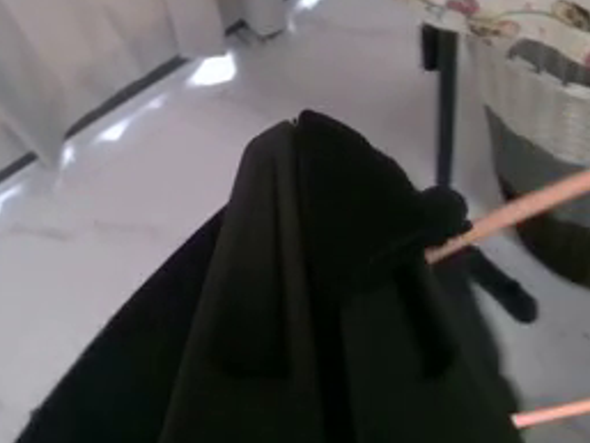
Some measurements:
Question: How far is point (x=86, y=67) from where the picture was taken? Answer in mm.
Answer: approximately 1508 mm

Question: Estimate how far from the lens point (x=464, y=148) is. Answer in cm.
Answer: approximately 145.4 cm

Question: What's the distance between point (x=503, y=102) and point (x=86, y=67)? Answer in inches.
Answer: approximately 34.5 in

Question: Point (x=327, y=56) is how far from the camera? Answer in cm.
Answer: approximately 163.1 cm

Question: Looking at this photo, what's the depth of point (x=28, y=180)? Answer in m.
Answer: approximately 1.562 m

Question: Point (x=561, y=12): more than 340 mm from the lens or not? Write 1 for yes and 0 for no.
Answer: 1

